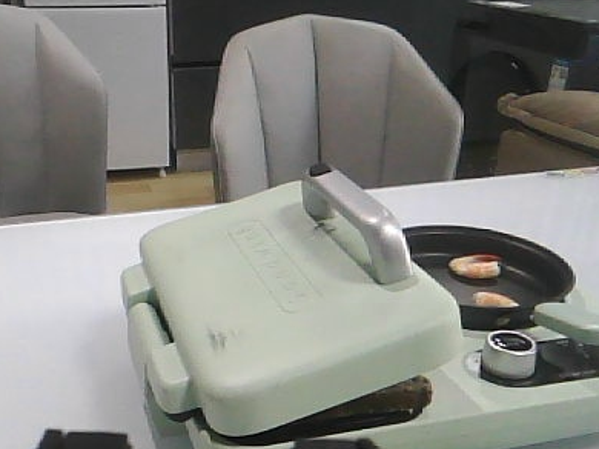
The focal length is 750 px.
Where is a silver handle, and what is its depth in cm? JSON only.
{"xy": [329, 189], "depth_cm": 52.5}
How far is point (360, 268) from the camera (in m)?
0.495
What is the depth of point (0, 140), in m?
1.710
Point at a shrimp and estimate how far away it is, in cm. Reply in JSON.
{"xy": [469, 266], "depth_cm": 65.7}
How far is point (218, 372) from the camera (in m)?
0.440
